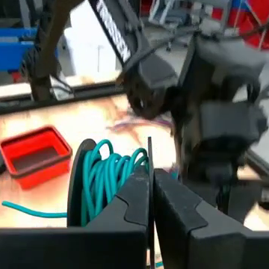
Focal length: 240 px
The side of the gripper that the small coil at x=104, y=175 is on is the left.
